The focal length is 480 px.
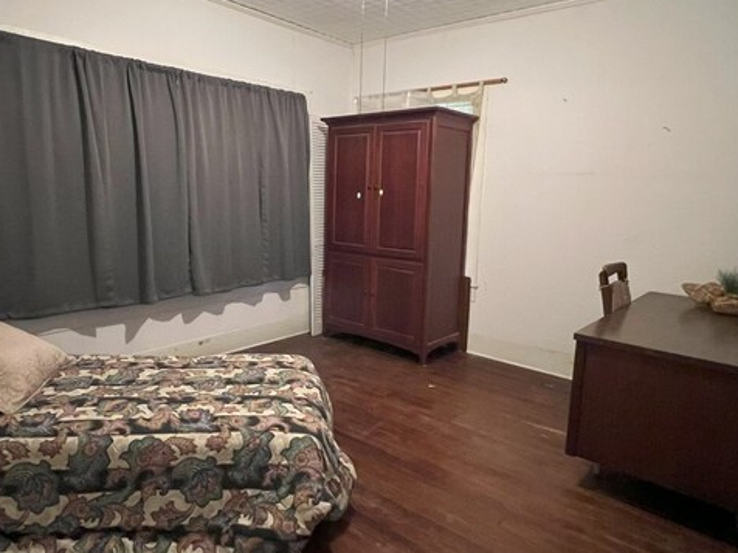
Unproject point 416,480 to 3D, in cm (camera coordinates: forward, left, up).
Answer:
(235, -21, -96)

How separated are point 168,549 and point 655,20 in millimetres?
3865

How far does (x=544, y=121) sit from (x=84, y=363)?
11.0 ft

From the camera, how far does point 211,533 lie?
5.81 ft

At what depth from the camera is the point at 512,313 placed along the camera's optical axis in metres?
3.87

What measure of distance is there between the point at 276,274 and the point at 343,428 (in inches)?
62.7

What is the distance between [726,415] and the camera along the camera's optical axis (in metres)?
2.02

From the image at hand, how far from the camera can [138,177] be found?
2934 mm

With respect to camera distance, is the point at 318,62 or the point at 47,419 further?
the point at 318,62

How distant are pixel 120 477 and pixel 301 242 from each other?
2.64 metres

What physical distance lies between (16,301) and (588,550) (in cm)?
297

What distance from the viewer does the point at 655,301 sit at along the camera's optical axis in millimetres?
2948

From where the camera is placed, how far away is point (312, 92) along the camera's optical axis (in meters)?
4.10

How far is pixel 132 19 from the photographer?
9.33 ft

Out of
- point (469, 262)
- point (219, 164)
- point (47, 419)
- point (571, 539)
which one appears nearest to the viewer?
point (47, 419)

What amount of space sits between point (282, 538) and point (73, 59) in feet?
8.86

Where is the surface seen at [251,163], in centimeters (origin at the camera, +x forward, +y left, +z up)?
(360, 91, 88)

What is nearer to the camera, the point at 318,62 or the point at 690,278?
the point at 690,278

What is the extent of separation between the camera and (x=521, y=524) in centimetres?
211

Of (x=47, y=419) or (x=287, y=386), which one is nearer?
(x=47, y=419)

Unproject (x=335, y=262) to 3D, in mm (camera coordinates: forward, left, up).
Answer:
(4176, 302, 129)

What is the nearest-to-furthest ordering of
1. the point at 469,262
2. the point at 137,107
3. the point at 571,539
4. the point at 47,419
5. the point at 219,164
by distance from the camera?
1. the point at 47,419
2. the point at 571,539
3. the point at 137,107
4. the point at 219,164
5. the point at 469,262

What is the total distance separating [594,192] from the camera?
343 cm
